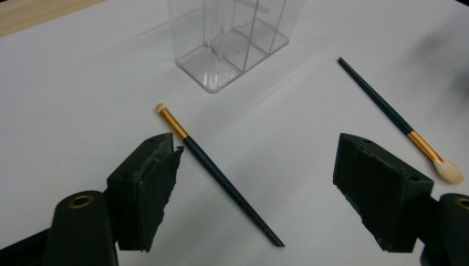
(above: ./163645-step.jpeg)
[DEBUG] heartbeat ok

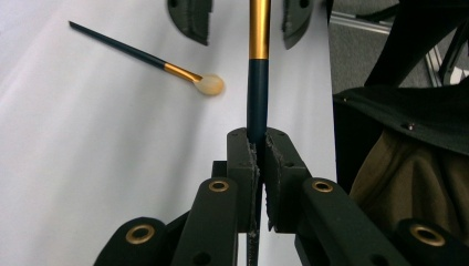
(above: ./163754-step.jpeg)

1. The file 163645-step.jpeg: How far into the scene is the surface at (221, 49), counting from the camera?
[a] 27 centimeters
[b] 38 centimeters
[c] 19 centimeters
c
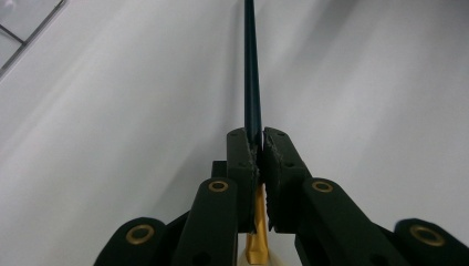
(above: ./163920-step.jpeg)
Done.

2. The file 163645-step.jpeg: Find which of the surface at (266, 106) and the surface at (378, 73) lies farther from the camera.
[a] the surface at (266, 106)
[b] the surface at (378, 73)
b
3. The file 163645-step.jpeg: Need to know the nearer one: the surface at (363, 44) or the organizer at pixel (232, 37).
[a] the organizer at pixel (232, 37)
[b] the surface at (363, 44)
a
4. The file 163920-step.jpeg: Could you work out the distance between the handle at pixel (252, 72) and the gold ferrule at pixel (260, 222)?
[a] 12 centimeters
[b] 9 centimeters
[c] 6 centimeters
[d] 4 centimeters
c
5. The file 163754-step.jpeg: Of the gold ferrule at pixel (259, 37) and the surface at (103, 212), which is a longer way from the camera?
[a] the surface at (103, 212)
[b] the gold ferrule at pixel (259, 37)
a
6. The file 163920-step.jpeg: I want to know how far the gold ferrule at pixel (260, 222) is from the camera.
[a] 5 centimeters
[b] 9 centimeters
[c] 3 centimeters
b
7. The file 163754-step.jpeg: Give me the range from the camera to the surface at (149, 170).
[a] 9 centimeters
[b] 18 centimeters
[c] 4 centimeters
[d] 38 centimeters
b
